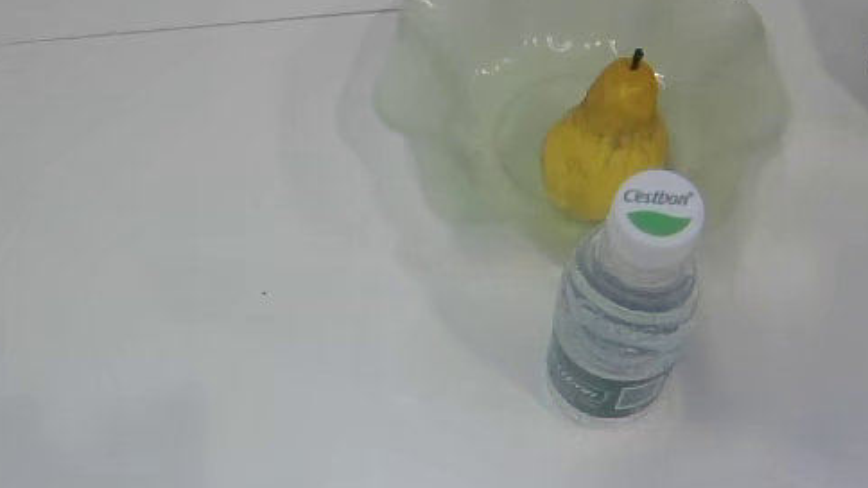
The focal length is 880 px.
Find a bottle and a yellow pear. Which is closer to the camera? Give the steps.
Bottle: pixel (624, 307), depth ≈ 33.1 cm
Yellow pear: pixel (608, 139), depth ≈ 44.4 cm
Depths: 33.1 < 44.4
Closer to the camera: bottle
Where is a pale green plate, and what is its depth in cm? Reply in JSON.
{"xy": [510, 31], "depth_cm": 53.0}
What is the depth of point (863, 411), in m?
0.455
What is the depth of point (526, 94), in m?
0.532
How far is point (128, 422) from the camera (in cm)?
45.3
